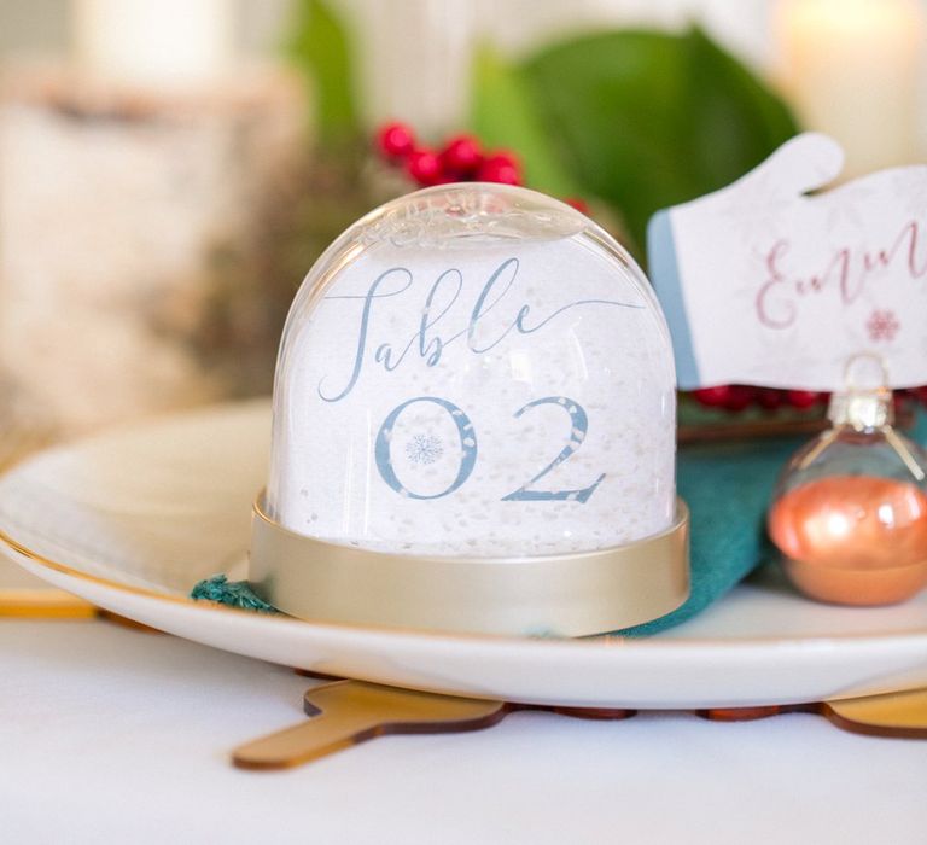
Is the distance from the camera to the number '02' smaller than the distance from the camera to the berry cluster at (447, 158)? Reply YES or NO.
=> YES
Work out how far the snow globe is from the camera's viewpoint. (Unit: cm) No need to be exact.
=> 40
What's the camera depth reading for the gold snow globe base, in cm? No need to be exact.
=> 39
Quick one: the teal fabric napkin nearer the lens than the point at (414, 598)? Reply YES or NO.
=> NO
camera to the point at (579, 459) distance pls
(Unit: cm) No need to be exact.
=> 40
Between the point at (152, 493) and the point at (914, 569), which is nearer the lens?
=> point at (914, 569)
